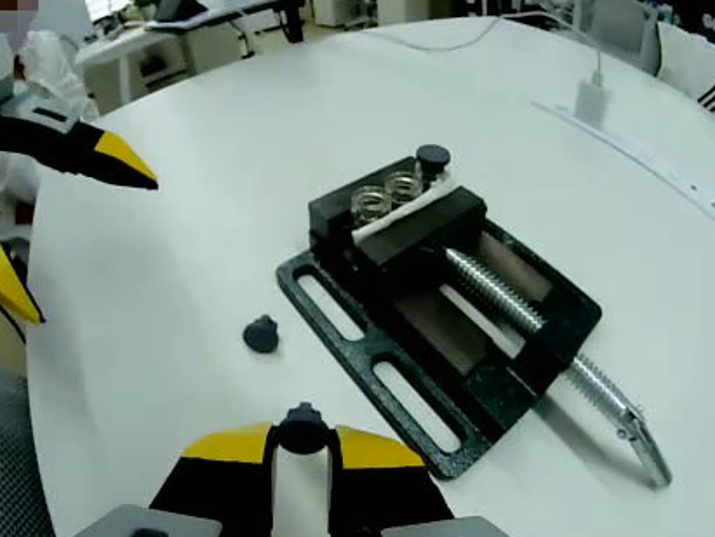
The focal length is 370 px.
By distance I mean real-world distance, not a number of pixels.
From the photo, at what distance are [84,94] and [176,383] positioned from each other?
952 mm

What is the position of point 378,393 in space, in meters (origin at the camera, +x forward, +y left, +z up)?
(0.165, -0.011, -0.058)

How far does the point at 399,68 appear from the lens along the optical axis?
19.08 inches

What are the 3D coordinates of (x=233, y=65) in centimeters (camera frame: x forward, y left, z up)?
(56.1, 21.0, 36.6)

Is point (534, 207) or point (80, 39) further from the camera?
point (80, 39)

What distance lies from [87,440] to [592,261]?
331 mm

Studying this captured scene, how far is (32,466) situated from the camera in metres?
0.14

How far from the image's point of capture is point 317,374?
0.583ft

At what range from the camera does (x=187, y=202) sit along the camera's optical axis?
0.912 feet

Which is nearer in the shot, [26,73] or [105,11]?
[26,73]

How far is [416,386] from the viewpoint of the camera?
16.9 cm

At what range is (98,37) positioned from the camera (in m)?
1.93

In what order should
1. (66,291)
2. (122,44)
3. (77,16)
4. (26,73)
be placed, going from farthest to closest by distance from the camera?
(77,16), (122,44), (26,73), (66,291)

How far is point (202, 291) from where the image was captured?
21.3cm

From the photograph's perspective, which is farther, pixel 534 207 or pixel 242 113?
pixel 242 113

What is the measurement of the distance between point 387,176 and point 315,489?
171mm

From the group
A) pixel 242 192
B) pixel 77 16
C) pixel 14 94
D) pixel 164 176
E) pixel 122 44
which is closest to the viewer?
pixel 14 94

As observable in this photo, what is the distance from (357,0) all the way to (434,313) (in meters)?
4.41

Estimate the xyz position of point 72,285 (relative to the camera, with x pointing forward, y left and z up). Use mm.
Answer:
(217, 212, -16)

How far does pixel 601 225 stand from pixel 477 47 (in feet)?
1.68

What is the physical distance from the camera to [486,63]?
0.51 metres

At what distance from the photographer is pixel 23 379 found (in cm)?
16.7

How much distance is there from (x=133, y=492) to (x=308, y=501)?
0.279ft
